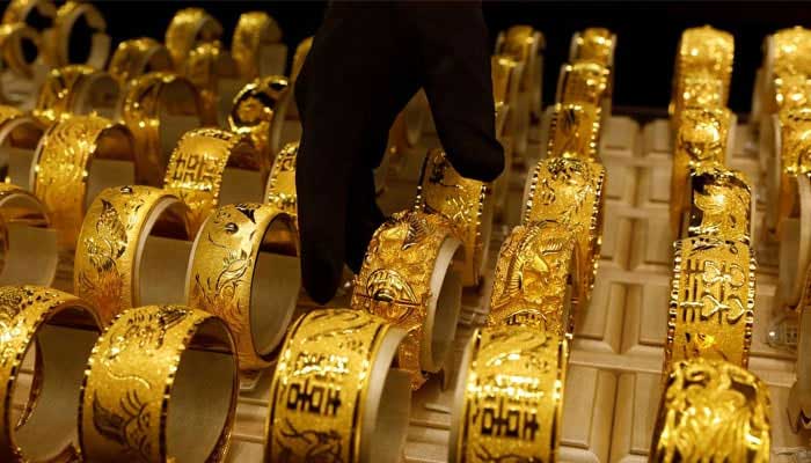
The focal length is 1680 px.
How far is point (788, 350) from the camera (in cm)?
63.7
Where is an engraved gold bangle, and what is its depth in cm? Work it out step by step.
Pixel: (413, 286)
Edges: (403, 212), (422, 383)
Size in the image = sqrt((422 - 403)^2 + (383 - 212)^2) = 172 px
Physical size: about 6.0 cm
Distance = focal length * physical size / size in the image = 1680 * 6.0 / 172 = 58.6 cm
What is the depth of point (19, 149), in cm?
72.6
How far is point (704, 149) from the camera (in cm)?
67.0
